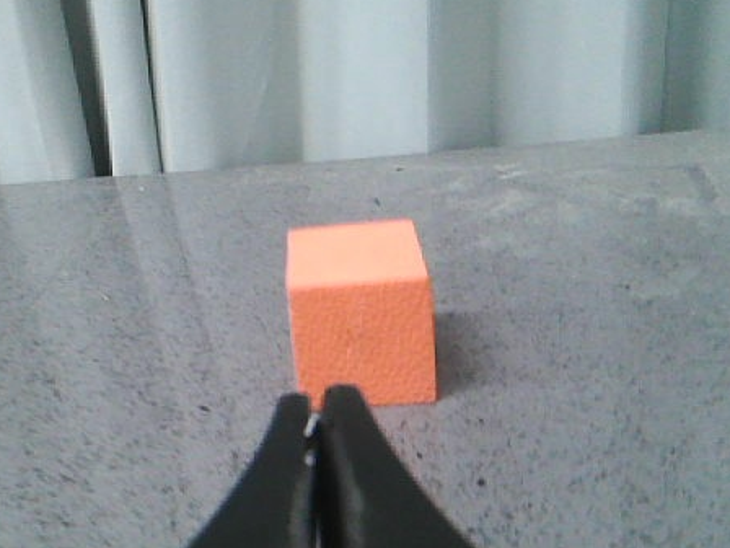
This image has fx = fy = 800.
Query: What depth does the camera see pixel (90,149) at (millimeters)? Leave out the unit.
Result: 689
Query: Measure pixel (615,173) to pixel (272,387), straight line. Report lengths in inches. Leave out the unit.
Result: 13.5
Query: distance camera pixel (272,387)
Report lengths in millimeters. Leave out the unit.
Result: 367
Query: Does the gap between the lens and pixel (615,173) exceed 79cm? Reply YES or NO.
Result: NO
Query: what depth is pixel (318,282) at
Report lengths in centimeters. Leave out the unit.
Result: 32.3
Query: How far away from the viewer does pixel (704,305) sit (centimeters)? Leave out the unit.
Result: 40.9
